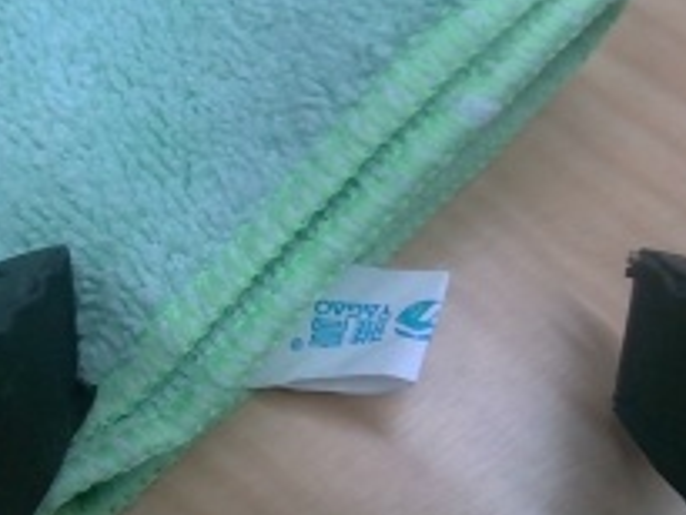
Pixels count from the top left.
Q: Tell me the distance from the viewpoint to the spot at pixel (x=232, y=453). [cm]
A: 10.2
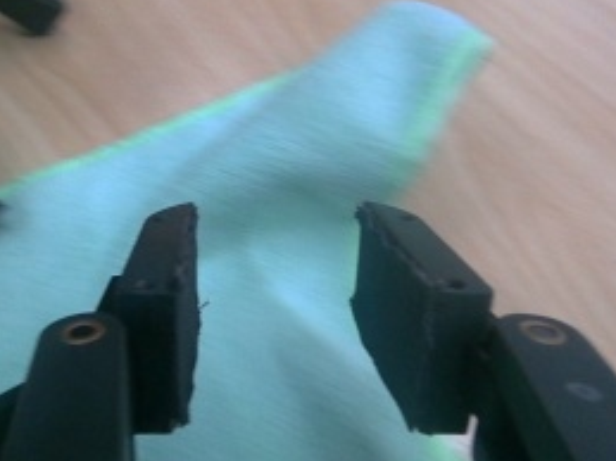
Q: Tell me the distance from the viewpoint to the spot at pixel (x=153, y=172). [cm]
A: 18.9
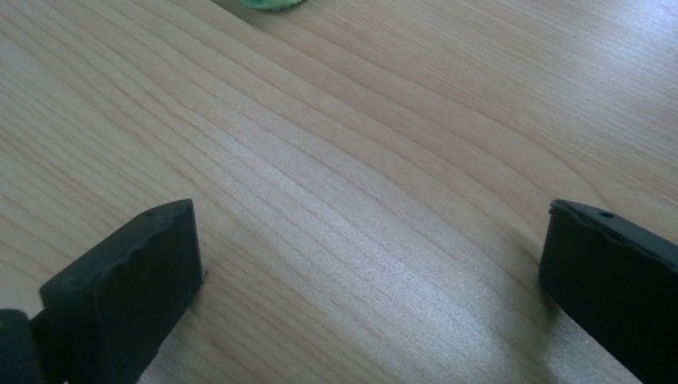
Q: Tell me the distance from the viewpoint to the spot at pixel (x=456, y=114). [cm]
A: 12.2
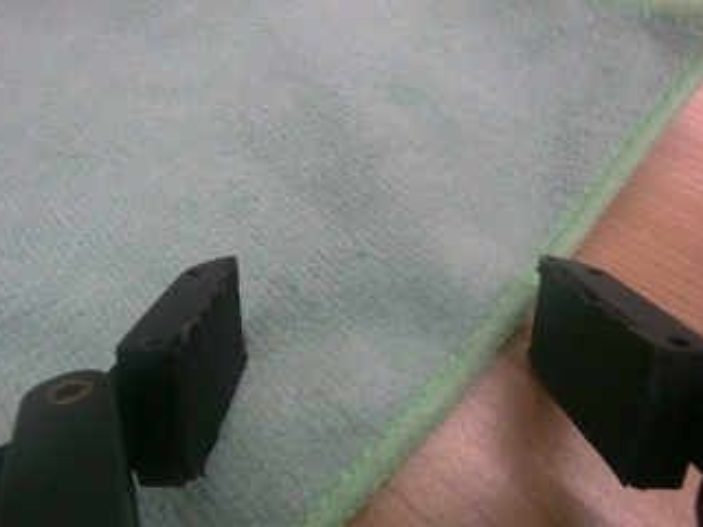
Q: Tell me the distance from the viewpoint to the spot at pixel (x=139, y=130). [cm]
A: 13.5
